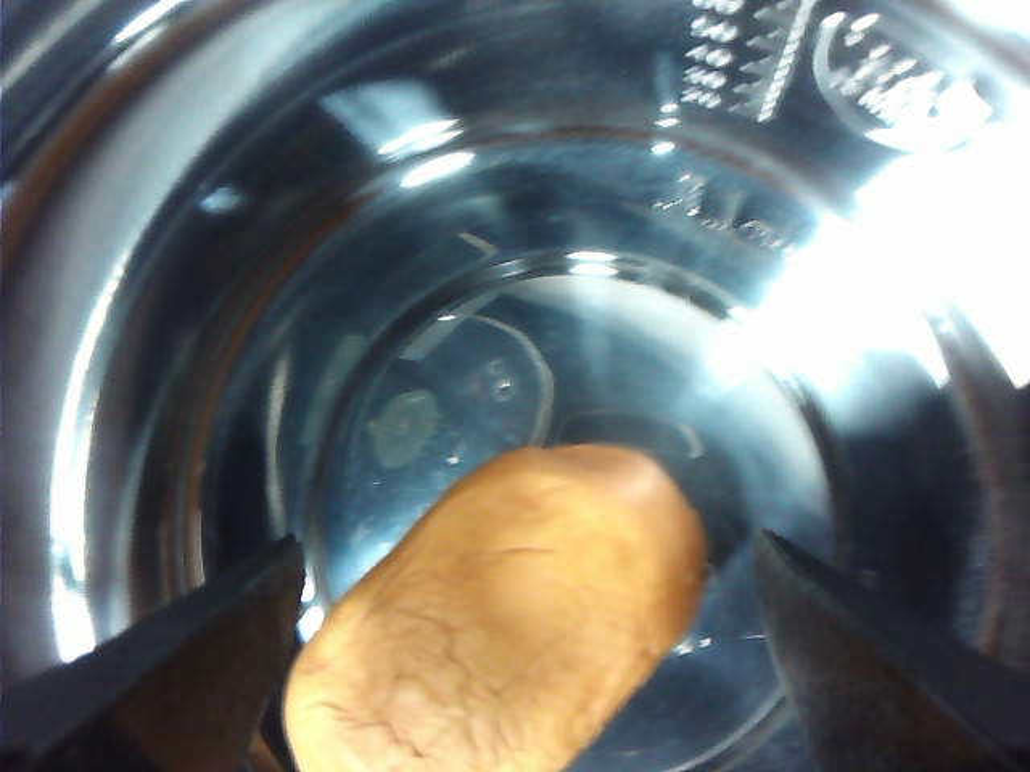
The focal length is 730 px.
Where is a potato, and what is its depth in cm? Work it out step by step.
Location: (488, 650)
Endpoints: (401, 542), (598, 734)
Apparent size = √((598 - 401)² + (734 - 542)²) = 275 px
Physical size ≈ 4.5 cm
Depth = focal length · physical size / apparent size = 730 · 4.5 / 275 = 11.9 cm
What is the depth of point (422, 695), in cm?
11.7
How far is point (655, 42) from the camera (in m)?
0.130
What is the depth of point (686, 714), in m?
0.174
